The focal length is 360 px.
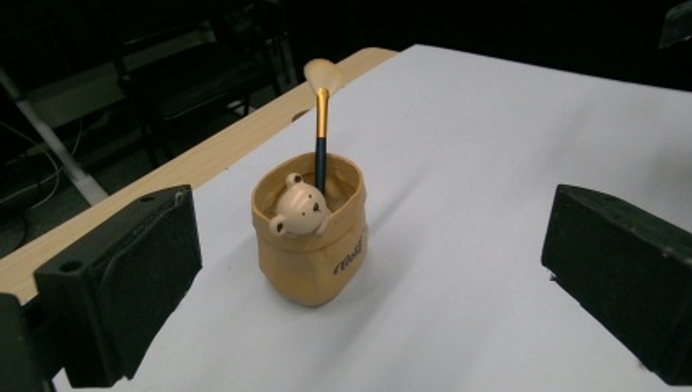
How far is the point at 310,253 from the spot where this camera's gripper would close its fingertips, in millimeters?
114

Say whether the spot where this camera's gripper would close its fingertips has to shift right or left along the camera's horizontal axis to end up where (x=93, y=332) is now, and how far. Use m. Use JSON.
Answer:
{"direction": "left", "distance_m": 0.052}

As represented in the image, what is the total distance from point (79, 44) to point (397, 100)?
1.473 metres

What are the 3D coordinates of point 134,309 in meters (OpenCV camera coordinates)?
(-0.040, 0.021, 0.066)

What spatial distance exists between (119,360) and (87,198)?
5.286 feet

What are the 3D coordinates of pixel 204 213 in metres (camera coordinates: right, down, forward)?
(-0.130, 0.016, 0.327)

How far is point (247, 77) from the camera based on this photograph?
43.31 inches

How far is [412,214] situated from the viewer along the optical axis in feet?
1.007

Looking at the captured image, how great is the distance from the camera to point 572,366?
0.208 metres

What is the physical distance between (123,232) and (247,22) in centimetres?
186.1

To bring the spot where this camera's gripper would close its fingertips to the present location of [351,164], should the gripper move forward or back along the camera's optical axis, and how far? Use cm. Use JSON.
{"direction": "forward", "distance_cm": 13.3}

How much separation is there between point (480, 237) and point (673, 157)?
0.731 ft

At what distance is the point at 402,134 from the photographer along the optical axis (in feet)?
1.301

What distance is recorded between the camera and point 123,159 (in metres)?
1.591

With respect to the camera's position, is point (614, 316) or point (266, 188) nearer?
point (614, 316)

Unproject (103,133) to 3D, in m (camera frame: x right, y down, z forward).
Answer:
(-1.219, -0.318, 1.767)

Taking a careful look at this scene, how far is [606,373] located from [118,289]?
9.99 inches

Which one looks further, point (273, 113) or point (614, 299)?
point (273, 113)

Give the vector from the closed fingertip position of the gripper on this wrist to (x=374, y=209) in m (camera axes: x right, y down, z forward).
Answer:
(0.015, 0.010, 0.203)

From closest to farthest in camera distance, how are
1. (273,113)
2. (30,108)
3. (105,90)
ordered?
(273,113), (30,108), (105,90)

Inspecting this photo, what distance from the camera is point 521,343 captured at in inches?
8.66

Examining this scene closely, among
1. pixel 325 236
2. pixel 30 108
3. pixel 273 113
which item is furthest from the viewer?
pixel 30 108

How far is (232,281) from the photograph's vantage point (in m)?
0.269

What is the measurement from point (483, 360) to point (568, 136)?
27.4 centimetres

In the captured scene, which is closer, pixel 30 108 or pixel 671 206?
pixel 671 206

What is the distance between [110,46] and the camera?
2.799ft

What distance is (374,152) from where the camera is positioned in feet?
1.235
